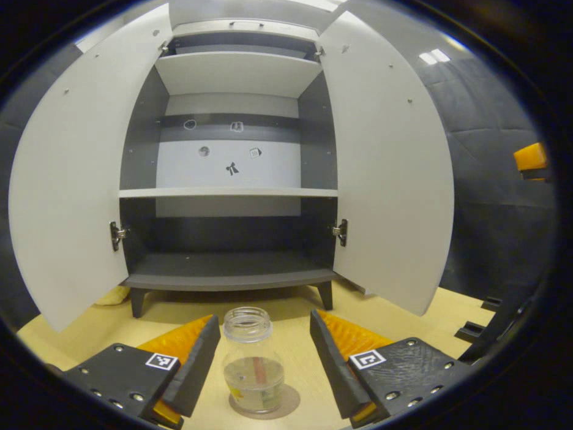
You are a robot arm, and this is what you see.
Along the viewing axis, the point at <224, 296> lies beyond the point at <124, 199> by 185 mm.
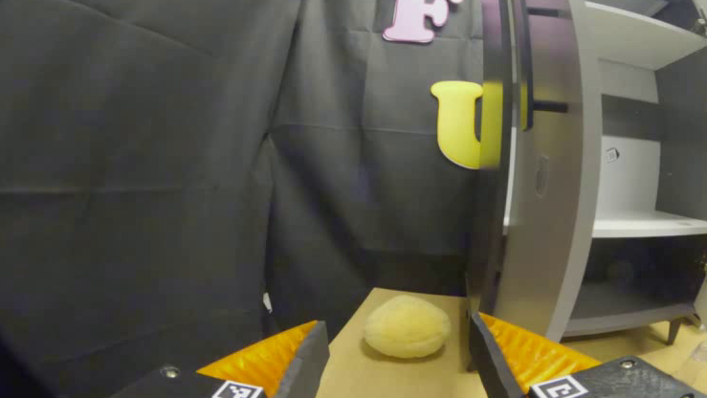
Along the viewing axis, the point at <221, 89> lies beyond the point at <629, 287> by 271 mm.
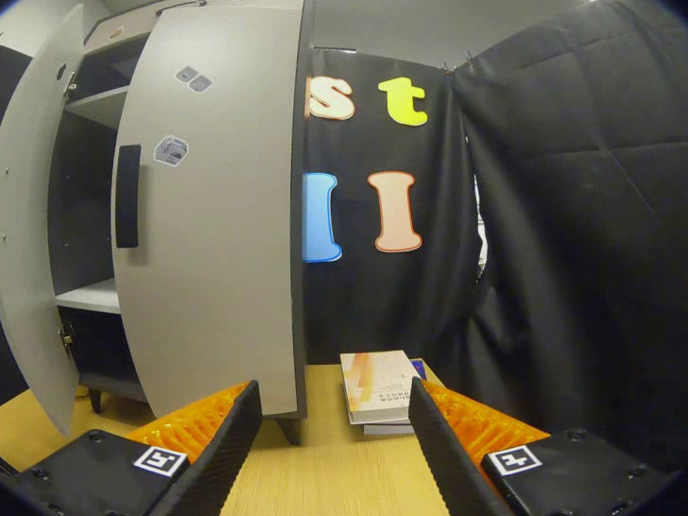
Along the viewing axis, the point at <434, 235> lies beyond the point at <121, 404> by 505 mm.
